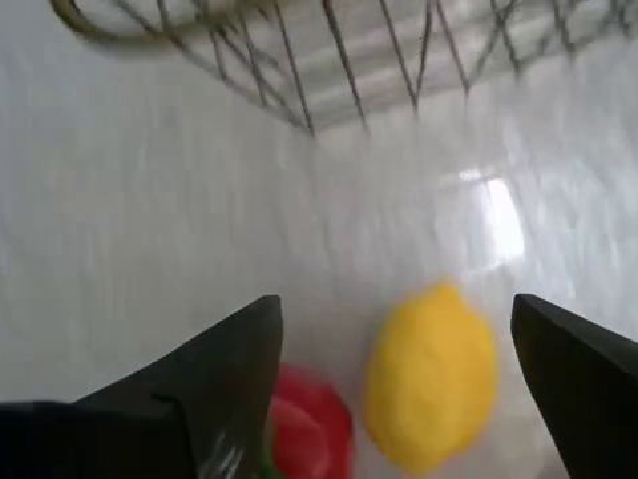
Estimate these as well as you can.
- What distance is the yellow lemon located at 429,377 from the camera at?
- about 5.6 in
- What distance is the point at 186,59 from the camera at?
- about 9.2 in
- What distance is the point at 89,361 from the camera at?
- about 8.9 in
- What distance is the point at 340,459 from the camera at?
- about 5.7 in
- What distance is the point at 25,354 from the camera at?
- about 9.2 in
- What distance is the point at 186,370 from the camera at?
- about 2.7 in
